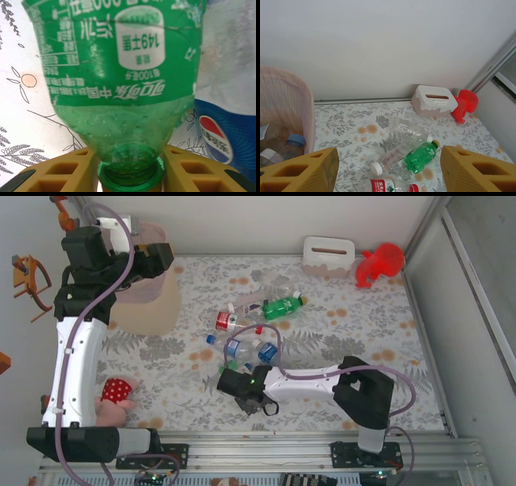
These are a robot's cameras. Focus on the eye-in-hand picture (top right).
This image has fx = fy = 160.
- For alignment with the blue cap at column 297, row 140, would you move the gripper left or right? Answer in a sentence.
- Measured against the claw, the blue cap at column 297, row 140 lies left.
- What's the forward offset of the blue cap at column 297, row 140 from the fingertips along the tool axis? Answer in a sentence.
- Looking down the gripper's axis, the fingertips are behind the blue cap at column 297, row 140 by 16.1 centimeters.
